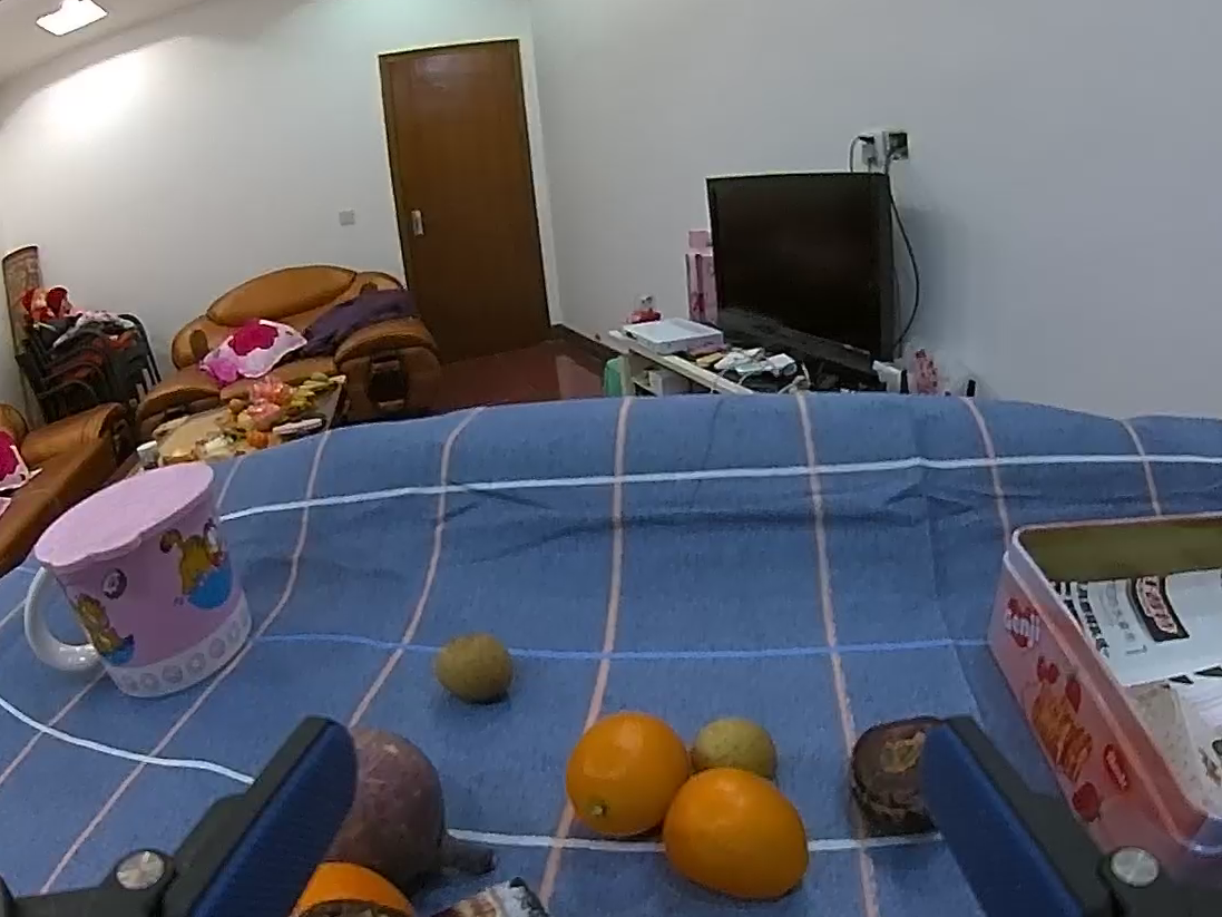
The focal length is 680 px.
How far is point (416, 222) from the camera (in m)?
3.781
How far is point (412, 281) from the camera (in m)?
3.915
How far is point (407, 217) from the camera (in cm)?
374.8
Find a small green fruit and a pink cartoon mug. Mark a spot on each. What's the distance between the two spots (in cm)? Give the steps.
Small green fruit: pixel (472, 670), depth ≈ 24.4 cm
Pink cartoon mug: pixel (138, 558), depth ≈ 23.4 cm
Gap across the image ≈ 15.6 cm
Depth gap = 24.4 - 23.4 = 1.0 cm
Straight-line distance = √(gap across the image² + depth gap²) = √(15.6² + 1.0²) = 15.6 cm
